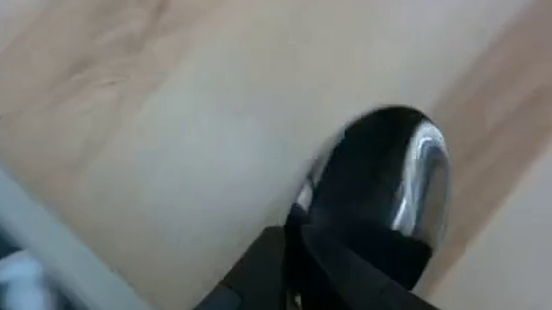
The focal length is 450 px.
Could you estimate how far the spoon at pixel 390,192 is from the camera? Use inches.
approximately 4.4 inches
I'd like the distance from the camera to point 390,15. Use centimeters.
approximately 12.7 centimeters
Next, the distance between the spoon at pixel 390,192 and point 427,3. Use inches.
approximately 2.2 inches
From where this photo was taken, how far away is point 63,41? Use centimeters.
approximately 12.3 centimeters
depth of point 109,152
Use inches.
approximately 4.7 inches
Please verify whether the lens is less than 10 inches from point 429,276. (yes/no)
yes
